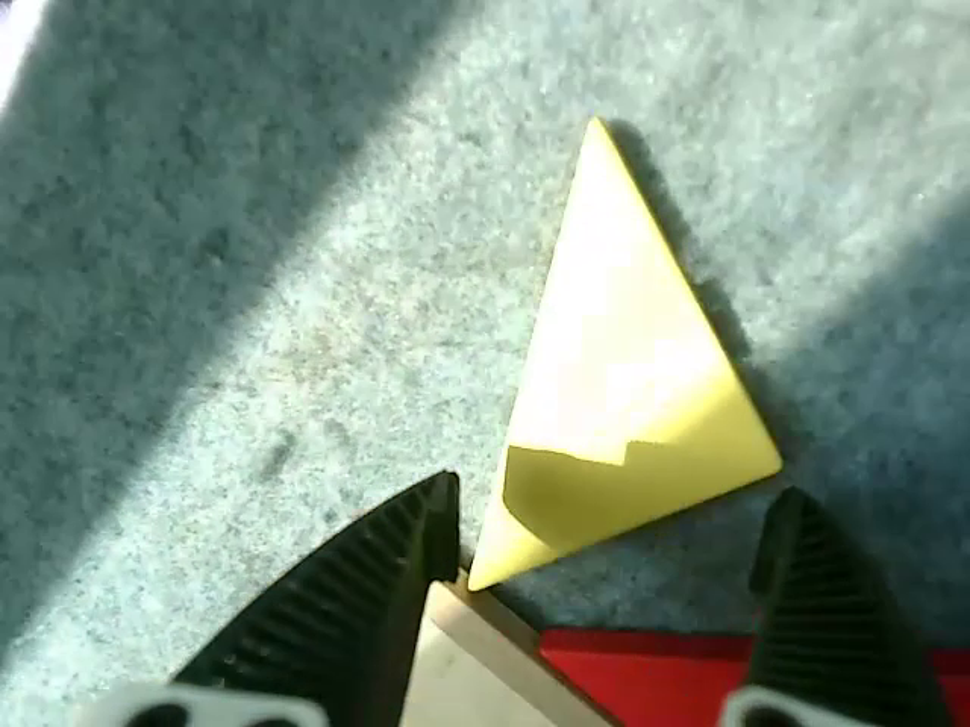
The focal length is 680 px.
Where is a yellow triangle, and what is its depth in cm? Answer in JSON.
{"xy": [622, 379], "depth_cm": 12.8}
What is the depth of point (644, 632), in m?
0.15
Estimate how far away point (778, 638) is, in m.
0.09
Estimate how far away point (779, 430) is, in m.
0.13
